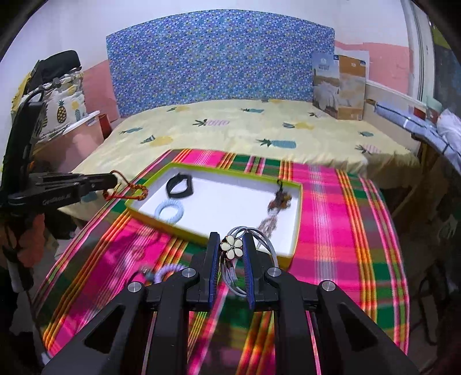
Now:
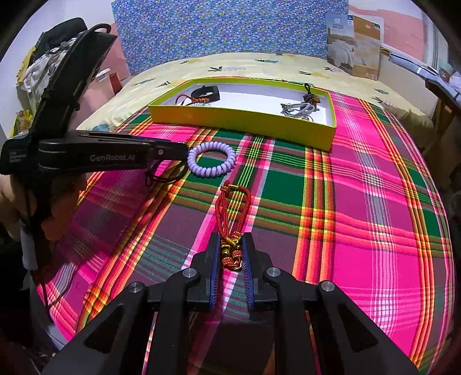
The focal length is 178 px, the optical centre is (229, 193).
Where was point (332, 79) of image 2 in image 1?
[316, 128]
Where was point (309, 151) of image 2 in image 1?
hidden
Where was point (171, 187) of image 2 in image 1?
hidden
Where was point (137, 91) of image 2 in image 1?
[124, 144]
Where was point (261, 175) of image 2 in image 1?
[220, 300]
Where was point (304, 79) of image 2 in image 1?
[286, 136]
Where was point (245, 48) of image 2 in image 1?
[231, 95]
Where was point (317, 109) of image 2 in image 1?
[288, 205]
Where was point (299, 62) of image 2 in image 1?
[284, 110]
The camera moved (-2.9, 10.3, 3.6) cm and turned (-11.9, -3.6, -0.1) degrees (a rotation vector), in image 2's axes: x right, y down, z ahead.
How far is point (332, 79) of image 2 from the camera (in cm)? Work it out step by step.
Match in image 1: (316, 128)
Lens distortion: too large to triangulate
Estimated depth ~ 68.3 cm
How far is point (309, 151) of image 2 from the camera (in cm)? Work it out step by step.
Match in image 1: hidden, so can't triangulate
Estimated depth ~ 18.5 cm
